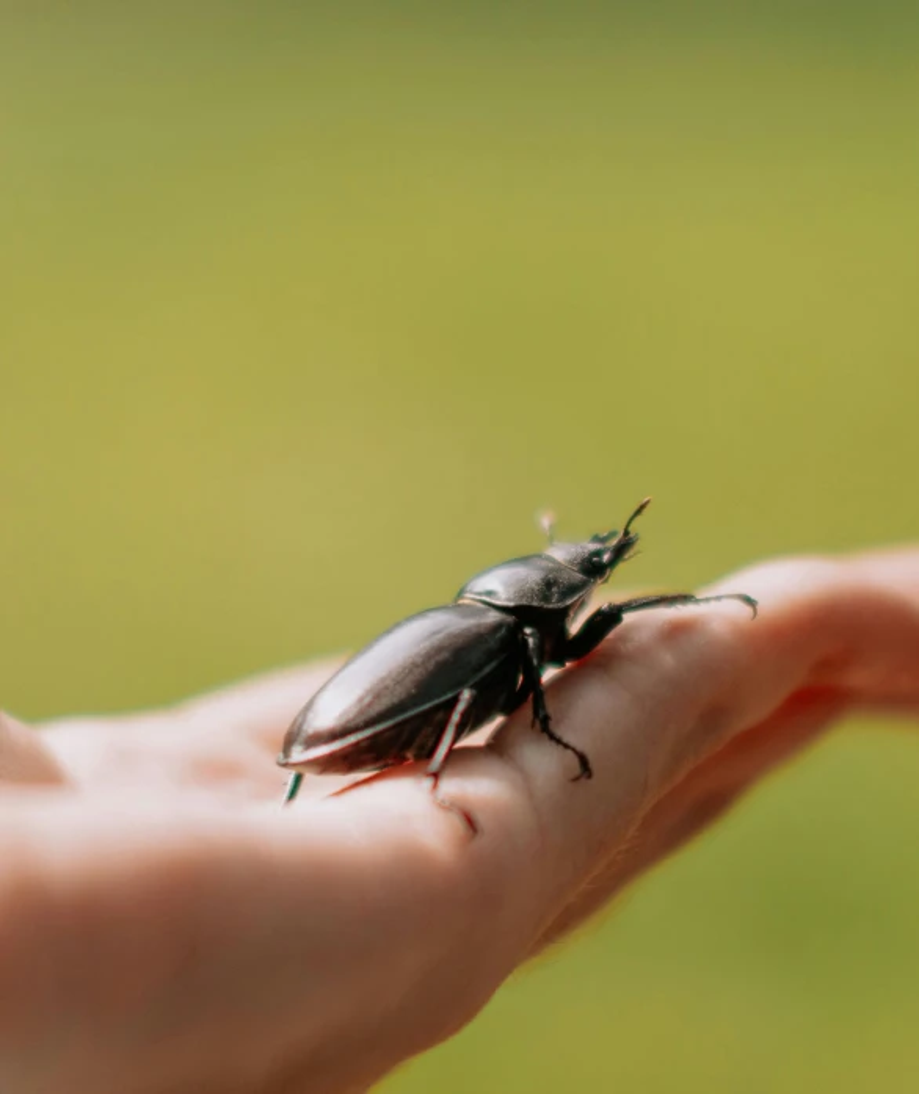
1. camera to the beetle at pixel <471, 663> distance pls
1. 14 centimetres
2. 28 centimetres
1
2. camera to pixel <679, 735> distance pls
1. 24 centimetres
2. 40 centimetres
3. 15 centimetres
3
3. camera to pixel <381, 695> distance pls
1. 7 centimetres
2. 14 centimetres
3. 10 centimetres
2
4. camera to pixel <571, 823> distance pls
1. 13 centimetres
2. 22 centimetres
1
